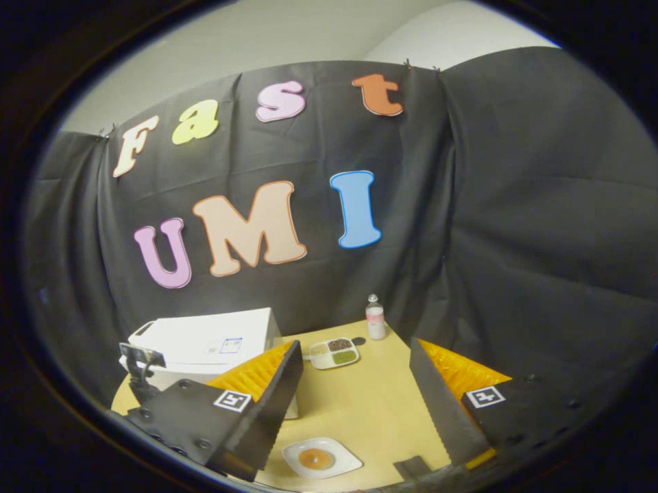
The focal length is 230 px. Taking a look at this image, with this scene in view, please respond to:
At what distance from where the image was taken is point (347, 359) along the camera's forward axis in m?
0.617

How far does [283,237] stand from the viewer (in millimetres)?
754

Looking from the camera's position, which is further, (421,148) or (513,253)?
(421,148)

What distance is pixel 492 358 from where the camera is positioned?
23.58 inches

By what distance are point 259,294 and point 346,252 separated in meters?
0.374

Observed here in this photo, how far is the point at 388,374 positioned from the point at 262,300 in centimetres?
52.9

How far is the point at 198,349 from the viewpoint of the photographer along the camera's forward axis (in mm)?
392

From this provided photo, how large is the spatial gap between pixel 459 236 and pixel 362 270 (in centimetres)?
44.0

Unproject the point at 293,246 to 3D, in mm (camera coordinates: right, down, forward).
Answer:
(-127, -2, 765)

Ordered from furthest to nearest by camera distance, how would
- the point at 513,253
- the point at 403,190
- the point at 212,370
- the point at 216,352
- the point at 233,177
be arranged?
1. the point at 403,190
2. the point at 233,177
3. the point at 513,253
4. the point at 216,352
5. the point at 212,370

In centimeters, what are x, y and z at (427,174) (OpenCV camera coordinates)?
(38.9, -33.4, 77.8)

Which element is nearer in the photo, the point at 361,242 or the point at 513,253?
the point at 513,253

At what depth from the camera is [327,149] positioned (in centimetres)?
72.6

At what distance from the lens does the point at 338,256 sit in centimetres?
80.5

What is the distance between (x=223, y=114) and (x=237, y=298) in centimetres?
82.9

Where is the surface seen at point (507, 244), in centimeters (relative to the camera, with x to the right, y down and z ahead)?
(59.6, -1.5, 55.7)

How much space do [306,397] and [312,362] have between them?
0.161 m

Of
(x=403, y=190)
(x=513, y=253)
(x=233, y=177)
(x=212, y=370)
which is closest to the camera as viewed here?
(x=212, y=370)

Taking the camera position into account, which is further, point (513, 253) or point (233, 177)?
point (233, 177)

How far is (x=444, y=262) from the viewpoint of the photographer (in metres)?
0.892

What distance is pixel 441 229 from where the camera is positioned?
2.765 feet

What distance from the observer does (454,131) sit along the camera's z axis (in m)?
0.737

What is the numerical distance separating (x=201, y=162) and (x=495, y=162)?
107.8cm
